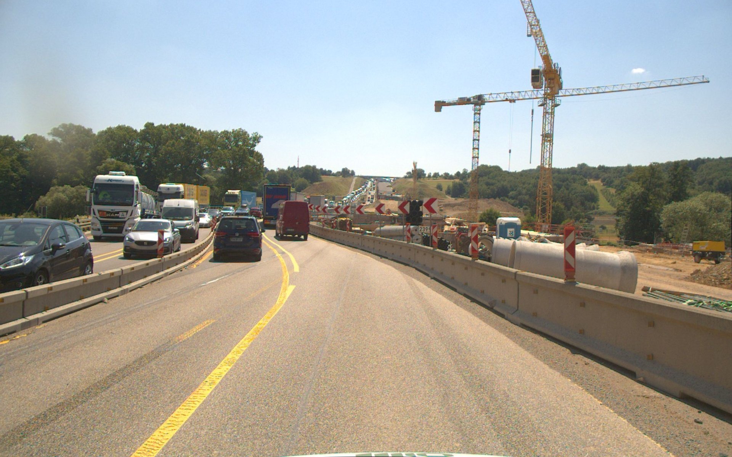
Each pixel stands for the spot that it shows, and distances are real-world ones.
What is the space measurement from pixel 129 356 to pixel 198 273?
10876 millimetres

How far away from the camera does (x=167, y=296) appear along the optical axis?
12.3m

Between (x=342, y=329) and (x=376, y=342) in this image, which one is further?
(x=342, y=329)

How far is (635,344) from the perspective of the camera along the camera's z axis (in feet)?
21.8

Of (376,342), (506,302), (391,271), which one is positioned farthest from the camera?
(391,271)

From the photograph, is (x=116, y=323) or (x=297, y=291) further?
(x=297, y=291)

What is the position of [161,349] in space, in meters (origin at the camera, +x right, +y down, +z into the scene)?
(-2.51, 1.43, 7.37)

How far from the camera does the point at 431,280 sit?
16.8 meters

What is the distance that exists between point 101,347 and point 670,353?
6335 mm

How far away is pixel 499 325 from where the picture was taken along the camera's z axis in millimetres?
9498

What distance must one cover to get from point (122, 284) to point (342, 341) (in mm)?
6574

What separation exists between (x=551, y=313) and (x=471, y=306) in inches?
112

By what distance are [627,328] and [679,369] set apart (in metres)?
0.99

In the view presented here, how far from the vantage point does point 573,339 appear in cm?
786

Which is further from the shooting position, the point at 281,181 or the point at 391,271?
the point at 281,181

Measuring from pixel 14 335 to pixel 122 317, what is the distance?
1738 millimetres

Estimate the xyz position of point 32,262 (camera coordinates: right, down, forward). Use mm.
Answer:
(-6168, 648, 11184)

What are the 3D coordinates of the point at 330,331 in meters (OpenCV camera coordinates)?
(-0.59, 1.45, 8.74)

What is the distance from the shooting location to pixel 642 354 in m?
6.50

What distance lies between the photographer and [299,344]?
311 inches

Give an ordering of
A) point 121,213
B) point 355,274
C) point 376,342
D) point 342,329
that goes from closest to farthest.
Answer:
point 376,342, point 342,329, point 355,274, point 121,213

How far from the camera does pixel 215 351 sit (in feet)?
23.9

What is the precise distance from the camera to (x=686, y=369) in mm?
5817
